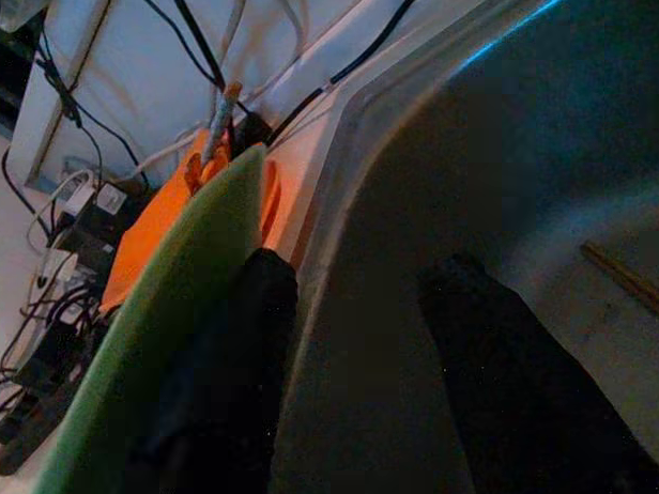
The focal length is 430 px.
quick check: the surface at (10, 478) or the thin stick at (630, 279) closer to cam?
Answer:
thin stick at (630, 279)
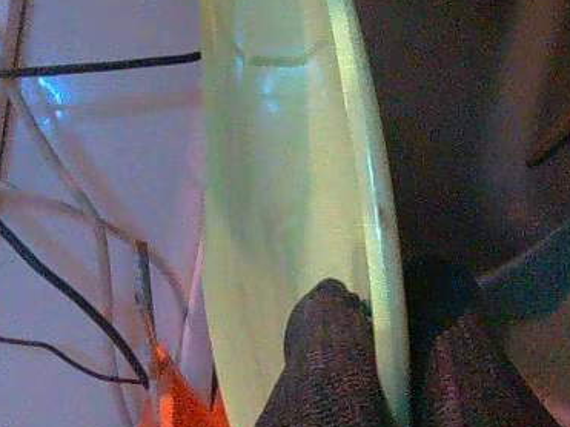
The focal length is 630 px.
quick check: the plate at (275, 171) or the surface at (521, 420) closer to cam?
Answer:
surface at (521, 420)
